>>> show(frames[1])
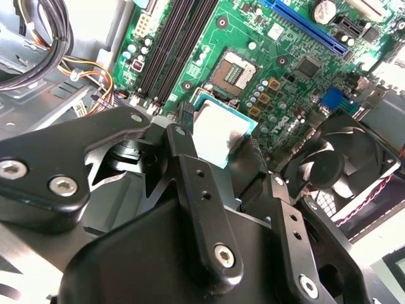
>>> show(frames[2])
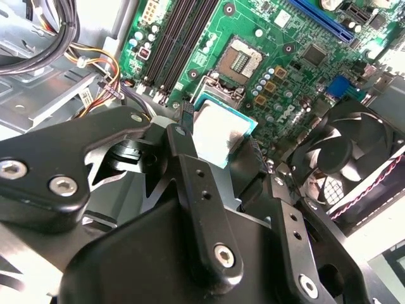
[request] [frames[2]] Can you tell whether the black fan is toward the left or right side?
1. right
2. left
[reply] 1
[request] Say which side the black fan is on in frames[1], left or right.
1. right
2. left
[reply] 1
